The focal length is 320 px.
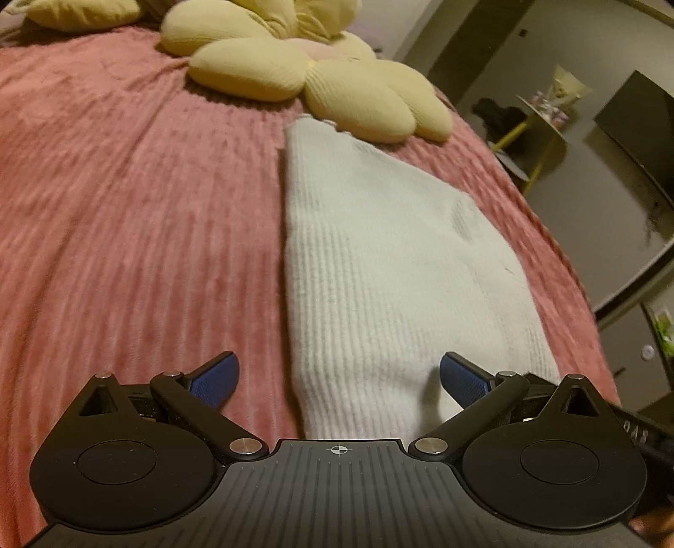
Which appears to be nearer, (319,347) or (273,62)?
(319,347)

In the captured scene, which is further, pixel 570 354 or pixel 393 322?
pixel 570 354

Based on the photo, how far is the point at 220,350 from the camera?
0.149 meters

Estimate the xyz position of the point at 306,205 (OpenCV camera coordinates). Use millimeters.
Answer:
(-20, -48, 205)

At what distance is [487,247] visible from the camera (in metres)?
0.263

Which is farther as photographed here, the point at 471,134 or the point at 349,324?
the point at 471,134

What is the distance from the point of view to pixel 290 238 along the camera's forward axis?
18.9cm

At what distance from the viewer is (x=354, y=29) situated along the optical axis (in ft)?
2.586

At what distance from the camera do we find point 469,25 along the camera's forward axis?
247.2cm

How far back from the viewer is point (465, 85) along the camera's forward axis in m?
2.574

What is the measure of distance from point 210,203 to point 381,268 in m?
0.126

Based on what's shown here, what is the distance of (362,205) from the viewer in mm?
227

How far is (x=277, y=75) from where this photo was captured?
310 millimetres

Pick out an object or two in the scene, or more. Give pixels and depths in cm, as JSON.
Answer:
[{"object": "yellow side table", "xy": [514, 134], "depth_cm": 158.9}, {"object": "yellow flower-shaped cushion", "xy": [312, 80], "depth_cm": 34.4}, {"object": "pink bedspread", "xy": [127, 211], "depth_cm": 17.2}, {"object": "white ribbed knit sweater", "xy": [379, 270], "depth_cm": 18.7}]

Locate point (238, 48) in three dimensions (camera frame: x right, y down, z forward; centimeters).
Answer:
(-11.7, -27.1, 28.6)

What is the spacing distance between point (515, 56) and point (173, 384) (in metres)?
3.181

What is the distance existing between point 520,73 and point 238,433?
9.822 feet

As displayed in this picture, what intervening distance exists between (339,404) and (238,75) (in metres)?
0.342
